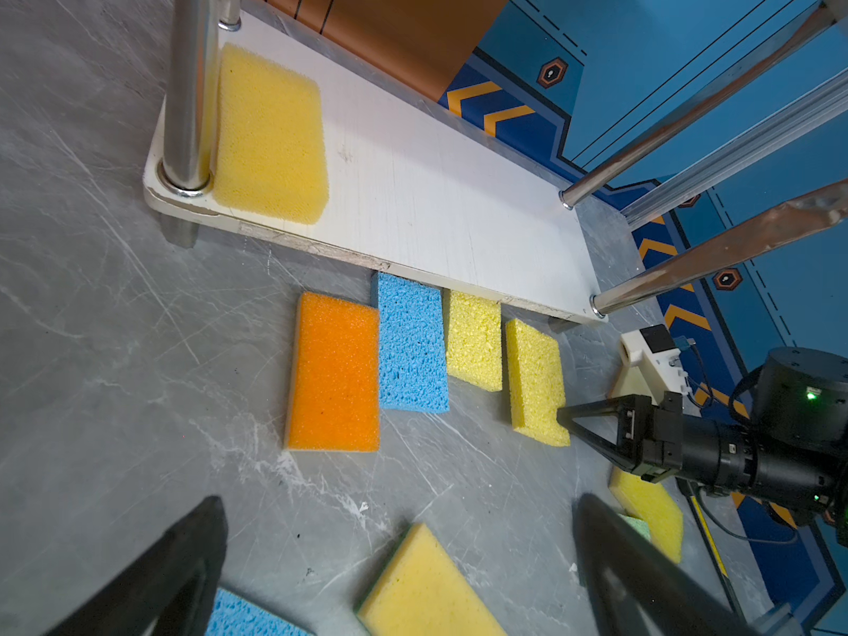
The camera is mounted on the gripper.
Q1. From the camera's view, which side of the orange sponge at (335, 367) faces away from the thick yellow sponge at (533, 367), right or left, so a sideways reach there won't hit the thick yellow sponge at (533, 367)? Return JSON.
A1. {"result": "left"}

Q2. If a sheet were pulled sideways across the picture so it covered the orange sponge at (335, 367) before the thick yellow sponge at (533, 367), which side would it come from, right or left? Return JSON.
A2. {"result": "left"}

